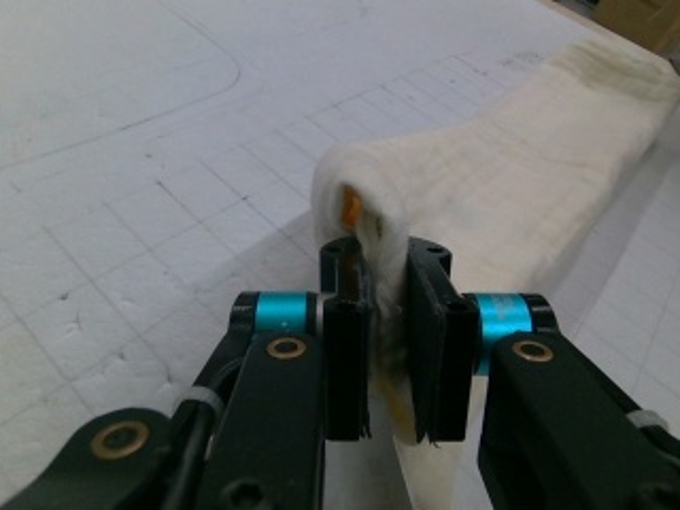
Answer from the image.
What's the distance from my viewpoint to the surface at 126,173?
~0.165 meters.
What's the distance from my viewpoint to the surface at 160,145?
~0.179 meters.
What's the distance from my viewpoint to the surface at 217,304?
~0.141 meters.
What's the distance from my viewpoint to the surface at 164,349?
~0.128 meters.
